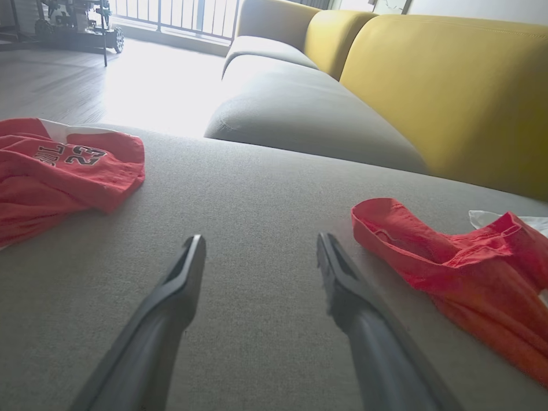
The estimated depth of point (48, 291) from the camera is 18.7 cm.
The camera is separated from point (164, 72) by 211.9 cm.
The straight-line distance between point (300, 287) and point (484, 365) is 15.1 cm.
Comparing point (162, 55) with point (484, 365), the object at greater depth is point (162, 55).
Point (30, 90) lies at roughly 135.4 cm from the camera.
The distance from the camera to point (300, 287) is 23.6 cm.
Along the camera's viewing axis, point (299, 338) is 20.3 cm out.
